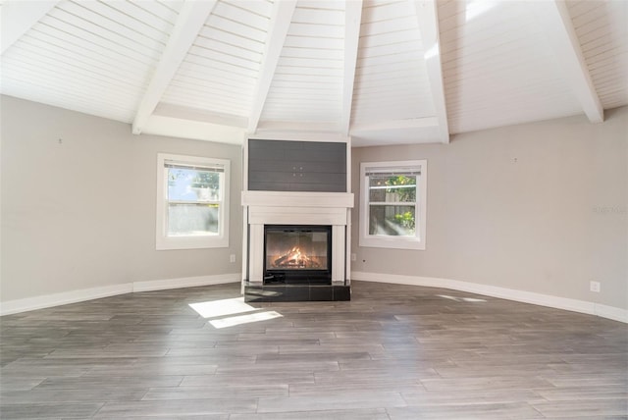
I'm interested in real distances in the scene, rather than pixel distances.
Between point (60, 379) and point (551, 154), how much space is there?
5304 mm

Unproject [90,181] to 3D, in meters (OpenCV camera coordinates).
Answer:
(-2.81, -0.36, 3.70)

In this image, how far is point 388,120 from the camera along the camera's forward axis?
3928mm

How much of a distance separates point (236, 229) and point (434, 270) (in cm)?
316

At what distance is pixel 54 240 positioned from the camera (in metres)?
3.42

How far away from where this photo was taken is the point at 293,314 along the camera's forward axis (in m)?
3.27

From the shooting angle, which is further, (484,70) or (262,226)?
(262,226)

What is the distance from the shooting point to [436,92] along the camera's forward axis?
3.23 meters

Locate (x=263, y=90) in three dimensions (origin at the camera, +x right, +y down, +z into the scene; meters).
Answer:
(-0.56, -1.33, 3.27)

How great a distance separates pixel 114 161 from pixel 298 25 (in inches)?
117

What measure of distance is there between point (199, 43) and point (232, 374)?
287 centimetres

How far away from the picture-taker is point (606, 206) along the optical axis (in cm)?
330

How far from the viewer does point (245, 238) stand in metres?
3.98

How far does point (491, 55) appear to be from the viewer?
2854mm

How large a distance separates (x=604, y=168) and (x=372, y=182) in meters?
2.81

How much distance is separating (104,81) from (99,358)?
2710 mm

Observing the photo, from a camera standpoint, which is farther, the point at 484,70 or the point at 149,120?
the point at 149,120

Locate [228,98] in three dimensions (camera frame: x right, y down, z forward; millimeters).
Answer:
(-1044, -1354, 3572)

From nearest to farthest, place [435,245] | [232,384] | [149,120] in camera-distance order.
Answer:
1. [232,384]
2. [149,120]
3. [435,245]

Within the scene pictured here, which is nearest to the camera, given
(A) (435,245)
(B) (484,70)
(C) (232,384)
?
(C) (232,384)

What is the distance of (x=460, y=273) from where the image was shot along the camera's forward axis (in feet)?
14.2

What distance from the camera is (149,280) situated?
4.17 m

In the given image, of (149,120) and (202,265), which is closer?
(149,120)
